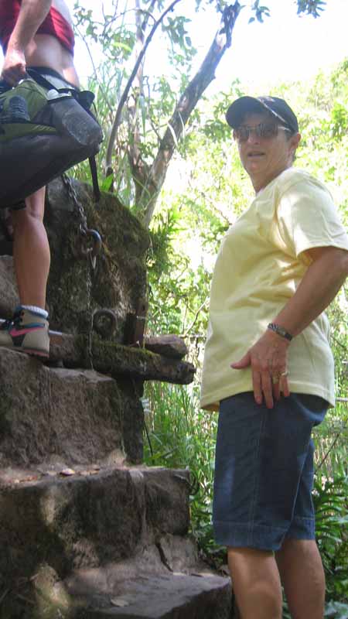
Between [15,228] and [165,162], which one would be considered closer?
[15,228]

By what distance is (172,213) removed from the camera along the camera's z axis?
500cm

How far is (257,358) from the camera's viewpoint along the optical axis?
1740 millimetres

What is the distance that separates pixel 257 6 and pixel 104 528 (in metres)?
4.41

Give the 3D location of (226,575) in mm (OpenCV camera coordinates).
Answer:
(206, 1033, 2541)

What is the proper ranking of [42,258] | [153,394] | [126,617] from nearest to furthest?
1. [126,617]
2. [42,258]
3. [153,394]

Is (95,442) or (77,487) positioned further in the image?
(95,442)

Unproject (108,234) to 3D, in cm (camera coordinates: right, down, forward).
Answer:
(-33, -38, 331)

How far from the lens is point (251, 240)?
76.9 inches

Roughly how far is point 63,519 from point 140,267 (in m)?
1.59

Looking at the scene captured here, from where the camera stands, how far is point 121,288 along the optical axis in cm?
321

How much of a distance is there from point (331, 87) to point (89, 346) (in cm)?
1475

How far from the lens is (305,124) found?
12.6 meters

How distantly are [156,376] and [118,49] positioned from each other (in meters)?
3.54

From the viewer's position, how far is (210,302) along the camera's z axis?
2018 millimetres

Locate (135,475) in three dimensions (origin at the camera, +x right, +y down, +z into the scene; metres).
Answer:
(-0.14, 0.61, 2.41)

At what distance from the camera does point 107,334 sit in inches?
119

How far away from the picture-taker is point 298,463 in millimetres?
1696

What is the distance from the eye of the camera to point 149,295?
189 inches

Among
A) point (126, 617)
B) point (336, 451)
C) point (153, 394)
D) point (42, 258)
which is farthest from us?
point (336, 451)

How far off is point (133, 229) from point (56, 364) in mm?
1084

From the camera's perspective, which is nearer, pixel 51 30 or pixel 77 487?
pixel 77 487

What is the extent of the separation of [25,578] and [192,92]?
16.8 feet
